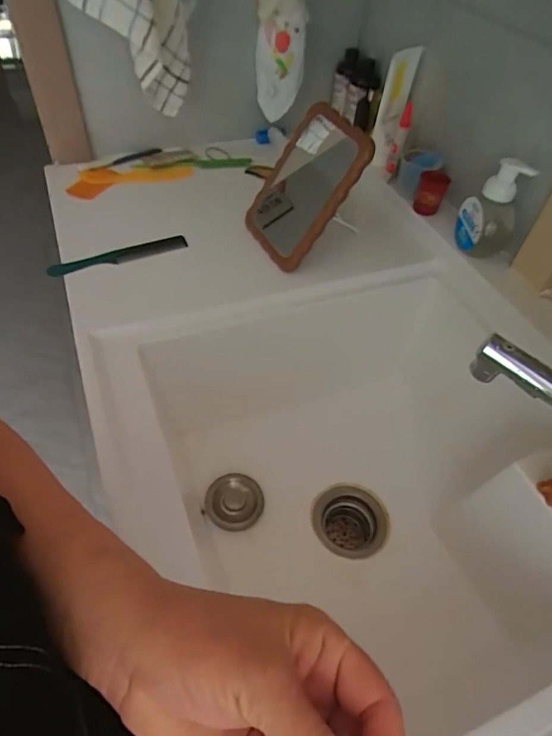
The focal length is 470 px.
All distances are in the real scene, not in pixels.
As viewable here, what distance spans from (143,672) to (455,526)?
20.63 inches

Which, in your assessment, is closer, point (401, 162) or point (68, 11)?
point (68, 11)

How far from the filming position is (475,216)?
0.659 m

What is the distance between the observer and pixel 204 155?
2.960 feet

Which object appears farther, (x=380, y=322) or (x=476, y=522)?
(x=380, y=322)

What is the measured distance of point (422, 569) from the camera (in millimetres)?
620

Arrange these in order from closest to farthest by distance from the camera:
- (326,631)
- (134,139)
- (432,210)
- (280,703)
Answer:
1. (280,703)
2. (326,631)
3. (432,210)
4. (134,139)

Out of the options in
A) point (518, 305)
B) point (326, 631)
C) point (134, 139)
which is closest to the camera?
point (326, 631)

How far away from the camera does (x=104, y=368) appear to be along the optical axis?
0.572 m

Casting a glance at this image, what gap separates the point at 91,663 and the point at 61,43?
868mm

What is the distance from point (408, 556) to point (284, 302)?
0.388 meters

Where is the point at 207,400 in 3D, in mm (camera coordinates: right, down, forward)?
(-101, 49, 695)

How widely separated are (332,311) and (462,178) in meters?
0.343

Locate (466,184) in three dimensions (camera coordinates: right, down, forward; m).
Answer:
(0.327, -0.315, 0.804)

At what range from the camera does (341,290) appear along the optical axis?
0.705 m

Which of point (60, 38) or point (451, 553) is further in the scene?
point (60, 38)

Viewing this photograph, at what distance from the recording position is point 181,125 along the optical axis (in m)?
0.851

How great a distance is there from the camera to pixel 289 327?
69.2 cm

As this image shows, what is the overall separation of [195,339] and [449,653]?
1.616 feet

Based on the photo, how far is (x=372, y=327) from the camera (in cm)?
73.7

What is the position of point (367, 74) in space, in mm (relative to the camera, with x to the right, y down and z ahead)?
(175, -565, 900)

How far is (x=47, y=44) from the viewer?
73.6 centimetres

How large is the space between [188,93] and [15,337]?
1.353 meters
